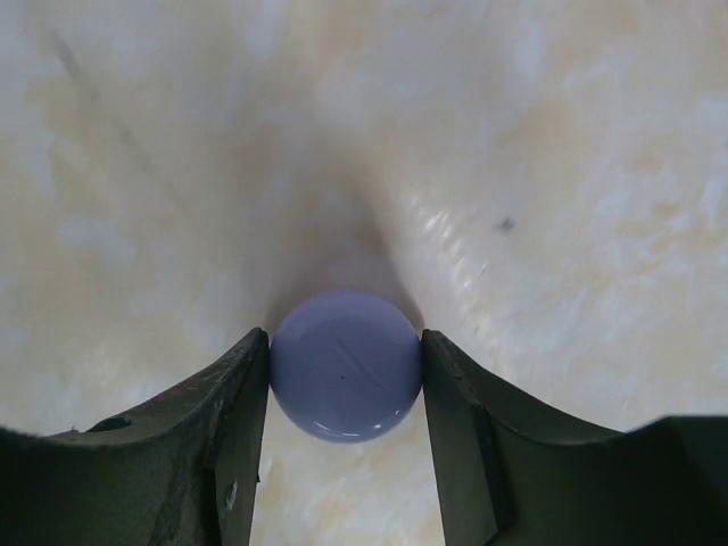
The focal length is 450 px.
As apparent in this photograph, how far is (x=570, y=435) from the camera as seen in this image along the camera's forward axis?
0.06m

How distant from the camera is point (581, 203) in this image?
5.96 inches

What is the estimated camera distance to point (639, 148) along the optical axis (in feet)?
0.49

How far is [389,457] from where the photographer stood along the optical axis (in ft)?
0.55

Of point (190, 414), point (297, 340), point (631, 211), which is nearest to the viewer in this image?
point (190, 414)

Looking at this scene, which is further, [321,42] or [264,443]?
[264,443]

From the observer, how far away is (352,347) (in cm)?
13.2

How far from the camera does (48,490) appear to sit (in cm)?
4.5

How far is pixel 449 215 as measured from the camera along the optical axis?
0.491 feet

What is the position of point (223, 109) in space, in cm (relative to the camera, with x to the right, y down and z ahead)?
(-4.4, -5.2, 13.9)

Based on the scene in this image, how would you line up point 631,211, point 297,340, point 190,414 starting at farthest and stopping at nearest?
point 631,211 → point 297,340 → point 190,414

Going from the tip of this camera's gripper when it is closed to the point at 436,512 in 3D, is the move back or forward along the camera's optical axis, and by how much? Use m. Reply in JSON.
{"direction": "forward", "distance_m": 0.023}

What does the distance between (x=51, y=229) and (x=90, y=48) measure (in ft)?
0.19

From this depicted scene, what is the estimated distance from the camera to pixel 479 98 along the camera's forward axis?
14.3 centimetres

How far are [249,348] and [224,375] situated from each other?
2.2 cm

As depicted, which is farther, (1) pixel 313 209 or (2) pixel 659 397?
(2) pixel 659 397

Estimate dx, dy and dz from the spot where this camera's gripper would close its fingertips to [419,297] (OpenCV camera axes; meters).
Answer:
(0.023, -0.013, 0.006)

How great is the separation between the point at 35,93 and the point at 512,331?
17.3 cm

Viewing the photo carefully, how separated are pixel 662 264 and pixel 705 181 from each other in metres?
0.03

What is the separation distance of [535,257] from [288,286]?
0.281 feet

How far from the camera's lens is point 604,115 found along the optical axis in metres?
0.15

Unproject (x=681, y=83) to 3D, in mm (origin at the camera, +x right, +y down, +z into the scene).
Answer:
(105, -64, 145)

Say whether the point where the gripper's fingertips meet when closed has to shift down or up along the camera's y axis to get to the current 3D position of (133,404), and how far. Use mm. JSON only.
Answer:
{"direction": "down", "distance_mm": 25}

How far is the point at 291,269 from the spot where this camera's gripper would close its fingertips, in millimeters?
31

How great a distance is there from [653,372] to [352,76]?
0.499 ft

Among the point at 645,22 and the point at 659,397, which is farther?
the point at 659,397

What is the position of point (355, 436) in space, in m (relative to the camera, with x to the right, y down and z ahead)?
(-0.002, 0.047, 0.132)
